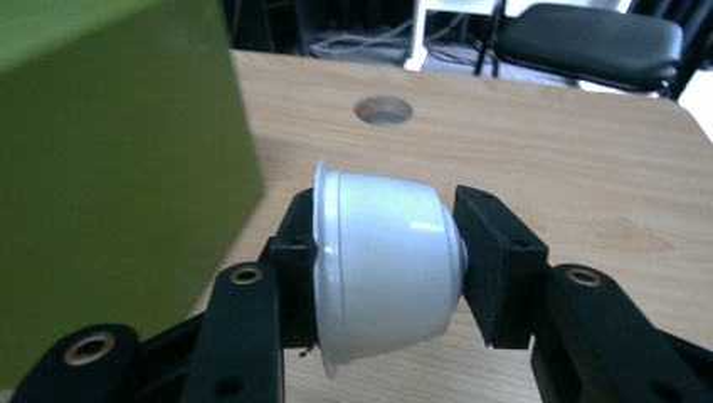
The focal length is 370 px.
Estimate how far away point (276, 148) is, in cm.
28.2
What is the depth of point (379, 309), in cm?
7.5
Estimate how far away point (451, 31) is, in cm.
191.4
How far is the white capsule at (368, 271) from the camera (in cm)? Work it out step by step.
True size ≈ 3.3 cm
Edges: (315, 271), (463, 271)
Size in the image = 463 − 315 = 148 px
Depth = focal length × true size ÷ size in the image = 370 × 3.3 ÷ 148 = 8.2 cm
